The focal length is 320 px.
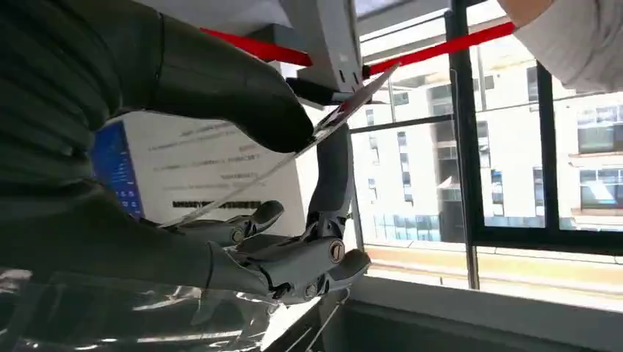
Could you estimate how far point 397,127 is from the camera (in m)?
3.865

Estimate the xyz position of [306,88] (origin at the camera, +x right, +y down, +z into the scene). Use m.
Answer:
(-0.019, -0.331, 1.166)

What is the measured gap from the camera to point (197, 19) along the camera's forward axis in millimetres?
2801

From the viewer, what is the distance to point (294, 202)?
3.355 metres

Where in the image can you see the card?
(339,116)

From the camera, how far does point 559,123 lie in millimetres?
2829

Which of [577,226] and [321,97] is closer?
[321,97]

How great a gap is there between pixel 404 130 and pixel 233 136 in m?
2.007

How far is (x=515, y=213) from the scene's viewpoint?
313.8 cm

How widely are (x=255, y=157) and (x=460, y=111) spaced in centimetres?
217.9

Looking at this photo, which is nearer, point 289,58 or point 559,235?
point 289,58

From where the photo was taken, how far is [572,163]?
282.6 cm

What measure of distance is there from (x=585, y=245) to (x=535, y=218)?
1.407 feet

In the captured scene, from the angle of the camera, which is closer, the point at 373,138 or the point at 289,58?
the point at 289,58

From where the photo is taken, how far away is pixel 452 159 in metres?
3.543

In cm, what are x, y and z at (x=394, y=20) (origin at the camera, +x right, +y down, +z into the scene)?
(88.9, -169.3, 339.0)

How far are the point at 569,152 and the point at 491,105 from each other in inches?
30.62

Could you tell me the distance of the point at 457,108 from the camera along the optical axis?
3198 mm
